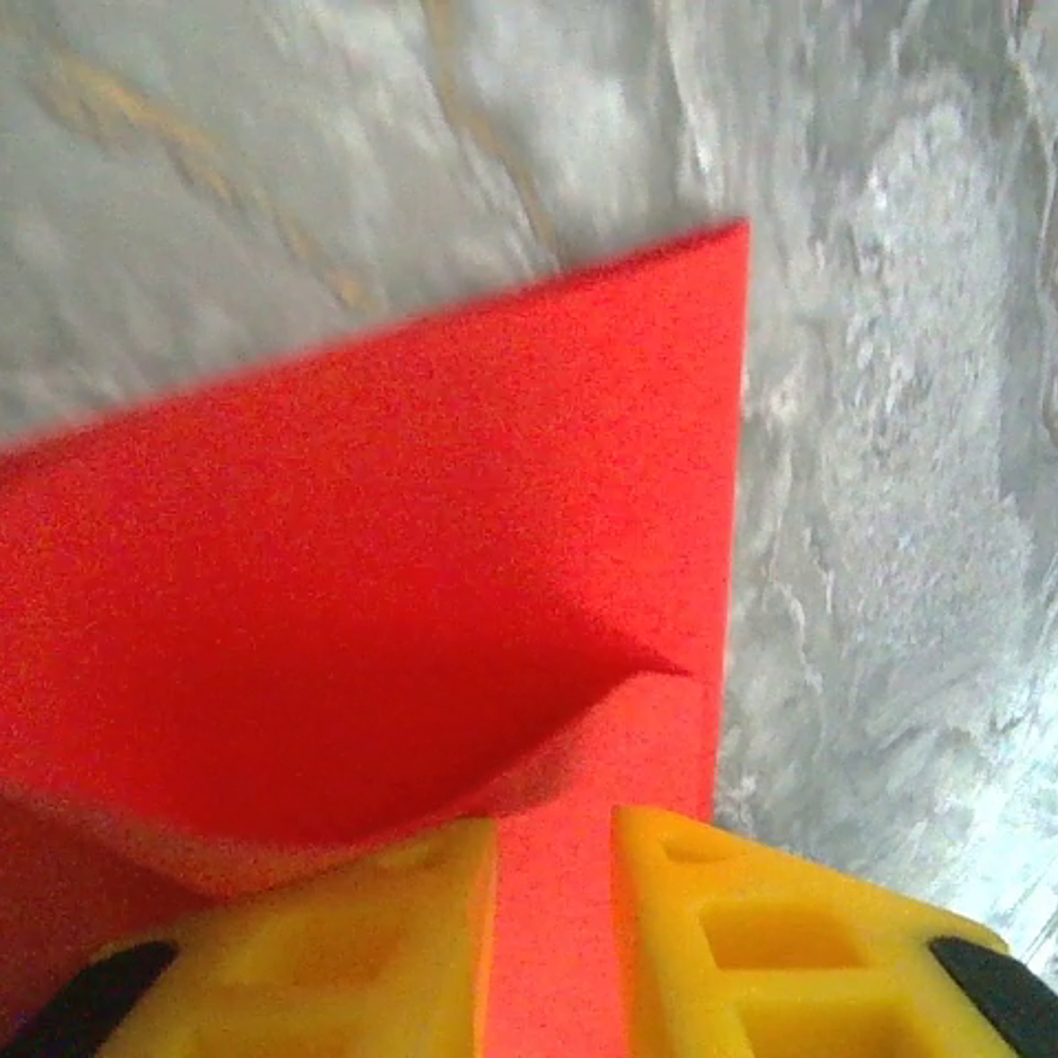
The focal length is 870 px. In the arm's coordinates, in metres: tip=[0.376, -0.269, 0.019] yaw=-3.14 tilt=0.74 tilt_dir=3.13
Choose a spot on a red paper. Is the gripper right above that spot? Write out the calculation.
Red paper: pixel (278, 607)
Spot straight below the gripper: (527, 842)
Offset right in the picture ≈ -0.024 m
Offset up in the picture ≈ 0.040 m
Picture right, in the arm's axes = (cos(yaw), sin(yaw)) = (cos(-3.14), sin(-3.14)) = (-1.000, -0.002)
Picture up, in the arm's axes = (-sin(yaw), cos(yaw)) = (0.002, -1.000)
Move = offset right · picture right + offset up · picture up = -0.024 · (-1.000, -0.002) + 0.040 · (0.002, -1.000) = (0.024, -0.040) m
Goal = tip + move = (0.376, -0.269) + (0.024, -0.040) = (0.400, -0.309) m
Distance to move = √(0.024² + (-0.040)²) = 0.047 m
Lined up (within 0.02 m)? 0.047 ≥ 0.02, so no
